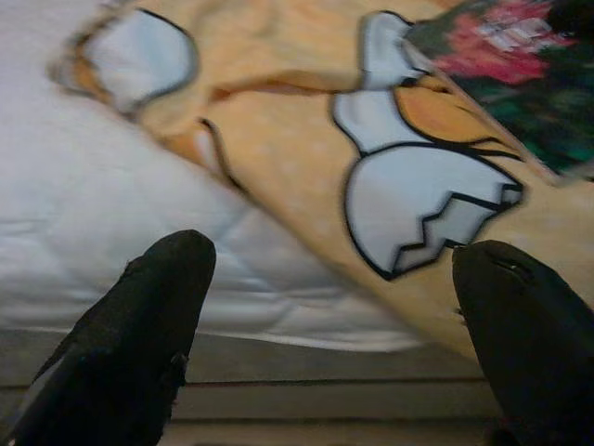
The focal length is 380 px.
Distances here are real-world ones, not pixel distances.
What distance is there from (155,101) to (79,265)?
0.166 meters

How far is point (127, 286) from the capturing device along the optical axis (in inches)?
2.74

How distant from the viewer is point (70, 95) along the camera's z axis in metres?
0.441

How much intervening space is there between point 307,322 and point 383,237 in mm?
122

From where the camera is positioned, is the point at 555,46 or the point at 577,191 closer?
the point at 577,191

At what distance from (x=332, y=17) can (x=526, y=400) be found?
38.3cm

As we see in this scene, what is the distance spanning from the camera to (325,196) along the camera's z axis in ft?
0.896

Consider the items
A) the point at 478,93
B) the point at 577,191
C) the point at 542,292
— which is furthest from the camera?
the point at 478,93

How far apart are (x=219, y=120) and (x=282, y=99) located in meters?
0.055

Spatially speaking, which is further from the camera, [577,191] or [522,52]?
[522,52]

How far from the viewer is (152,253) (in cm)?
8.2

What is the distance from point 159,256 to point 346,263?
206mm

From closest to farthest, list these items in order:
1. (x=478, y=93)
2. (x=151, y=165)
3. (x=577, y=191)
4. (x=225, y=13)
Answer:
(x=577, y=191)
(x=478, y=93)
(x=151, y=165)
(x=225, y=13)

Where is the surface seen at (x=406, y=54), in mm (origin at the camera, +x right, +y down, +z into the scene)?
(94, -150, 333)

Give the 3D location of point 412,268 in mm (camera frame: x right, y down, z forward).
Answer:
(77, 31, 260)

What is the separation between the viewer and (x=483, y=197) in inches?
10.11

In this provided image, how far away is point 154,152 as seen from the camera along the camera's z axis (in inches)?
13.77

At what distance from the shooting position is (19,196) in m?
0.368

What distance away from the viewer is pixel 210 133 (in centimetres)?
30.9

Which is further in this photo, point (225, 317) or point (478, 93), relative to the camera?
point (225, 317)

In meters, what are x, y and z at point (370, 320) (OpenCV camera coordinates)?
(0.059, 0.081, 0.318)

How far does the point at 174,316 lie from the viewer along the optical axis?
0.075m

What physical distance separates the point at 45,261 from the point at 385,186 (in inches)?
12.38
